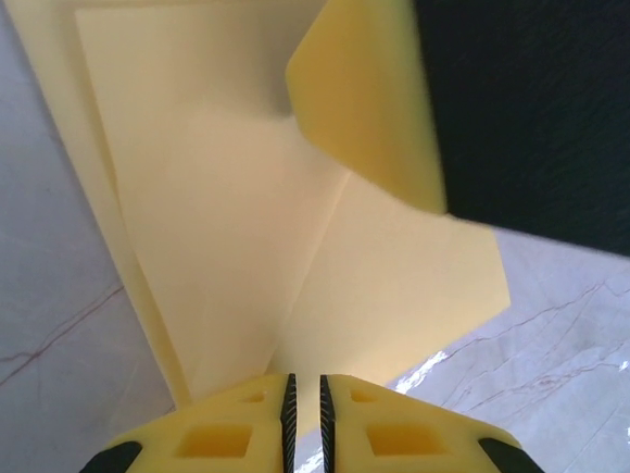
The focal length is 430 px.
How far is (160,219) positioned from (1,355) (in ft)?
0.115

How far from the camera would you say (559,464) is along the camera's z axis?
7.12 inches

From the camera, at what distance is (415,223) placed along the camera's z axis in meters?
0.116

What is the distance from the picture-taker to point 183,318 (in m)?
0.086

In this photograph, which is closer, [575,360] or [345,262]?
[345,262]

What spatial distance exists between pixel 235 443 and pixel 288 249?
0.138 feet

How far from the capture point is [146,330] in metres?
0.083

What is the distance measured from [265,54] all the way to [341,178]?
0.032 metres

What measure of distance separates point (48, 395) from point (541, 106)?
8.9 centimetres

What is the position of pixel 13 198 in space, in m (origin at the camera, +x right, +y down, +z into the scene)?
(-0.050, -0.006, 0.068)

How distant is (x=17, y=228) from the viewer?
0.069 m

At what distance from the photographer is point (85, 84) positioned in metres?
0.071

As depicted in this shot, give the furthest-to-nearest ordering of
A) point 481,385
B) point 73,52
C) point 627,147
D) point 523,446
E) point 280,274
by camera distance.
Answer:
1. point 523,446
2. point 481,385
3. point 280,274
4. point 73,52
5. point 627,147

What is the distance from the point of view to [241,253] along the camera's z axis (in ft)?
0.299

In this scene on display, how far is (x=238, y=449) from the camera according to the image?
0.069m

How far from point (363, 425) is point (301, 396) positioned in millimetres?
41

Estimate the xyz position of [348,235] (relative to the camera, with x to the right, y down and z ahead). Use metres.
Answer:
(0.008, 0.000, 0.105)

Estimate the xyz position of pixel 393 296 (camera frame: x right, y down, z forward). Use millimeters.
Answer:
(21, 16, 116)

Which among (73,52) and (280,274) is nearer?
(73,52)

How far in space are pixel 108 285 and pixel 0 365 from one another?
21mm

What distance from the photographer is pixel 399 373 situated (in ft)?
0.400

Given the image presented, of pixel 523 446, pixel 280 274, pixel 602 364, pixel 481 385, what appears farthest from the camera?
pixel 602 364

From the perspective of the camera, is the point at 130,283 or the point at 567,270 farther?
the point at 567,270
